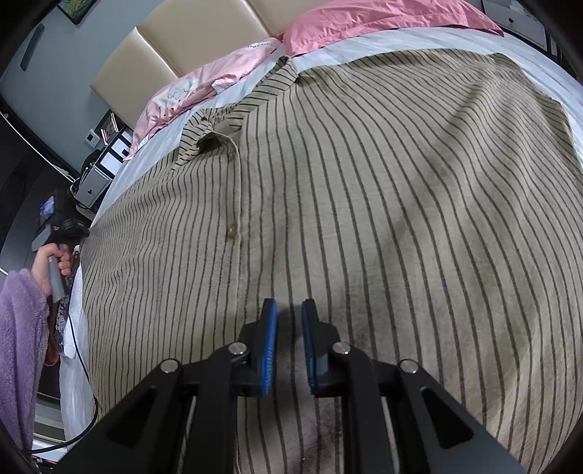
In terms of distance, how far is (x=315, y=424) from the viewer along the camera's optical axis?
90 mm

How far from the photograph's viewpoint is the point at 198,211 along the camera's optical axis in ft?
0.724

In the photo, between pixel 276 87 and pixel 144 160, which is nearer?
pixel 276 87

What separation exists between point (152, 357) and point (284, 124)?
10.49 inches

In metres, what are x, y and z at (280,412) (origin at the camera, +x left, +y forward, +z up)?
(0.005, 0.100, -0.092)

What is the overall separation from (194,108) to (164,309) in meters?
0.626

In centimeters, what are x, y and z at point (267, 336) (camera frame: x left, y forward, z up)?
(0.9, 8.9, -3.8)

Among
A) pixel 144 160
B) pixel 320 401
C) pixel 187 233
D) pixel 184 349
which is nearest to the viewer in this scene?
pixel 320 401

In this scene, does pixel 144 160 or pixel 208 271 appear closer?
pixel 208 271

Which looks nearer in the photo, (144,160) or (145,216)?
(145,216)

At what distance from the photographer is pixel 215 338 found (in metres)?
0.144

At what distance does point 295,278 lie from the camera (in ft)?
0.440

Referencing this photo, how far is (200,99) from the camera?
556 millimetres

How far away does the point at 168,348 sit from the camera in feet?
0.520

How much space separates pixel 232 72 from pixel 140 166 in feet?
1.221

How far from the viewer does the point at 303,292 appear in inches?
5.04

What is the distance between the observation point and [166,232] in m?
0.228

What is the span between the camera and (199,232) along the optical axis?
0.667ft

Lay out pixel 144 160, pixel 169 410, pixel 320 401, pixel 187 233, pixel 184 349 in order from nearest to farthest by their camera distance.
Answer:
pixel 169 410 < pixel 320 401 < pixel 184 349 < pixel 187 233 < pixel 144 160

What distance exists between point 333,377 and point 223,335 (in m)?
0.098

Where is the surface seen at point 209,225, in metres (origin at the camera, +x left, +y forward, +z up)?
(0.075, 0.201, 0.021)

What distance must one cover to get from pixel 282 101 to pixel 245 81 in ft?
1.064

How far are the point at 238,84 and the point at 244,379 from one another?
2.000ft
